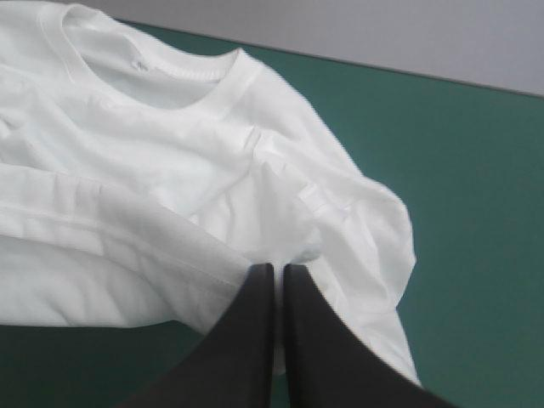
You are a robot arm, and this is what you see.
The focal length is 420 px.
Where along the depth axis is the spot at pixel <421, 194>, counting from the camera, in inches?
13.5 inches
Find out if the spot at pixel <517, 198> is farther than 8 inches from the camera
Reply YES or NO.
YES
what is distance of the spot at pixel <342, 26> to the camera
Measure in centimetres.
41.7 centimetres
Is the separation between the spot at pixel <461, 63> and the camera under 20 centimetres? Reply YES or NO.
NO
